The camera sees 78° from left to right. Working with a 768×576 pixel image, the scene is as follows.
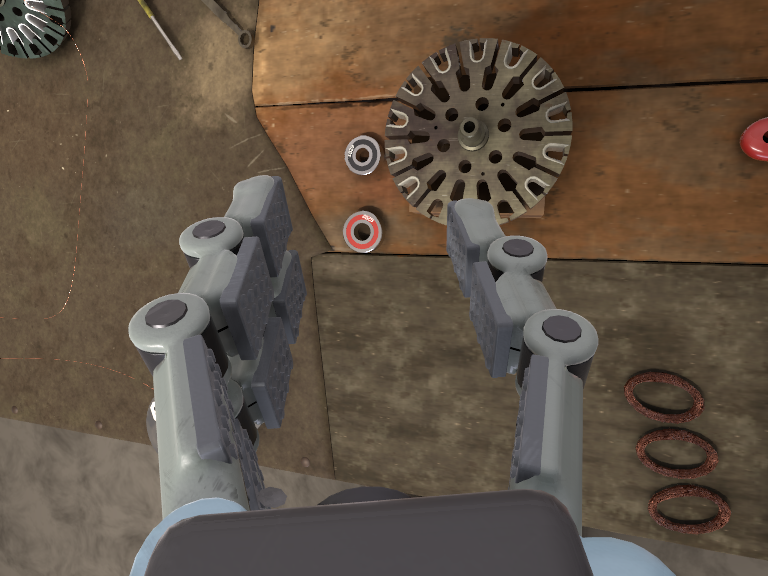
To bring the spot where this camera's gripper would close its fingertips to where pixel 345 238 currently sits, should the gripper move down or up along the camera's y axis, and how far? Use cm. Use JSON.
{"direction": "up", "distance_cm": 2.9}

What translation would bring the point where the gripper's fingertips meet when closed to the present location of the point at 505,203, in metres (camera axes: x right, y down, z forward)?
(0.084, -0.043, 0.170)

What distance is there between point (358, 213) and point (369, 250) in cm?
3.2

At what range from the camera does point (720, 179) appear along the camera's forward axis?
0.332m

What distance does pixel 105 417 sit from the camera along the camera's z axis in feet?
1.669

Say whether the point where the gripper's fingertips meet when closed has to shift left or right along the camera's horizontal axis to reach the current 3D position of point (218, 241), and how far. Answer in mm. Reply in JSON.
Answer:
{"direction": "left", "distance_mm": 35}

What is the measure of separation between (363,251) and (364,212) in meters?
0.032

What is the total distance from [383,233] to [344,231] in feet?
0.110

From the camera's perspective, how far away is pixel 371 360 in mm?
419

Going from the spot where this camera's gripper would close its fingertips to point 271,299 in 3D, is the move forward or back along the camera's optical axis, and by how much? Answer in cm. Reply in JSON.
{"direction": "back", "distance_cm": 2.7}

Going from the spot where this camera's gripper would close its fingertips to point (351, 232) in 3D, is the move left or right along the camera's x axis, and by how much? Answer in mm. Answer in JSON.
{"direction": "left", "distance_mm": 24}

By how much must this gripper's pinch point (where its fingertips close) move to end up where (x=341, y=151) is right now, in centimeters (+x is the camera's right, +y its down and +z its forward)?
(-3.3, -10.5, 26.3)

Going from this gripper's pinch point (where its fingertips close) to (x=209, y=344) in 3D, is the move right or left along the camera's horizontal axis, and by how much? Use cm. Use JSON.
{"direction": "left", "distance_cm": 3.0}

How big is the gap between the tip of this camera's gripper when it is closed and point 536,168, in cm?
17.5

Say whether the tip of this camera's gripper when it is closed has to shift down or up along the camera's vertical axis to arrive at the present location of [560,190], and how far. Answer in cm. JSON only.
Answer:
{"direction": "up", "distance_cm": 6.2}

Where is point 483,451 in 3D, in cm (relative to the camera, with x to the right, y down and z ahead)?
(8.4, 13.7, 39.8)

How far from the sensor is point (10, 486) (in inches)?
65.31

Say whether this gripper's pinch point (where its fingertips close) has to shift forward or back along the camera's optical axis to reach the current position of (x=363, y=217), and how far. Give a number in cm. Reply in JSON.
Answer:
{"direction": "forward", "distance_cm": 25.2}

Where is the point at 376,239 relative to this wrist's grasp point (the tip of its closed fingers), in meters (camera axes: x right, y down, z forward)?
(-0.002, -0.028, 0.251)

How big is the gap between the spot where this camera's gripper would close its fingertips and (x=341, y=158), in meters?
0.283
